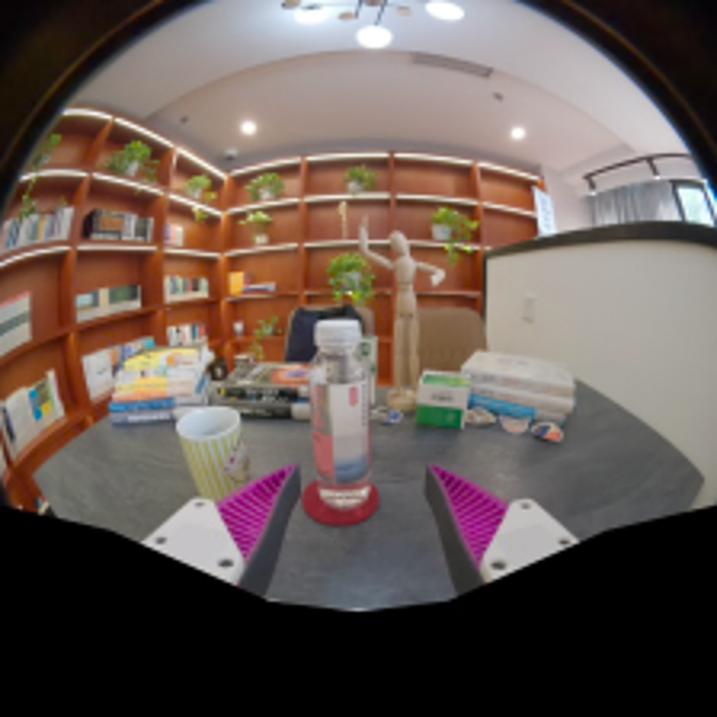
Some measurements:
Prompt: camera to the bottle located at column 340, row 420 distance pls
Answer in a sentence.
Response: From the lens, the bottle located at column 340, row 420 is about 233 mm away.

Prompt: camera to the cup located at column 212, row 452 distance pls
Answer in a sentence.
Response: From the lens, the cup located at column 212, row 452 is about 241 mm away.

Prompt: camera to the surface at column 276, row 219 distance pls
Answer in a sentence.
Response: From the lens, the surface at column 276, row 219 is about 2461 mm away.

Prompt: camera to the surface at column 459, row 305 distance pls
Answer in a sentence.
Response: From the lens, the surface at column 459, row 305 is about 2595 mm away.

